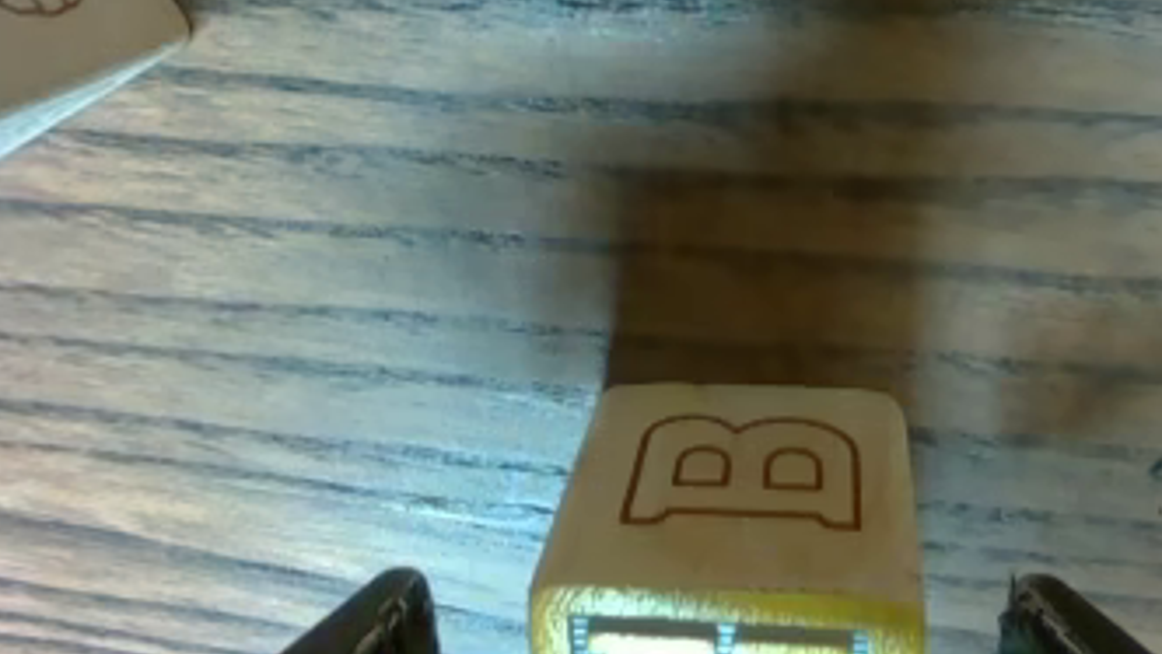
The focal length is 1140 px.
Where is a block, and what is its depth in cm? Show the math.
Pixel: (726, 613)
Endpoints: (530, 619), (922, 619)
Span in pixels = 922 - 530 = 392 px
Real span: about 2.8 cm
Depth = focal length * real span / span in pixels = 1140 * 2.8 / 392 = 8.1 cm
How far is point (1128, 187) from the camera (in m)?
0.100
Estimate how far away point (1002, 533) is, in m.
0.114
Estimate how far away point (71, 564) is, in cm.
12.7
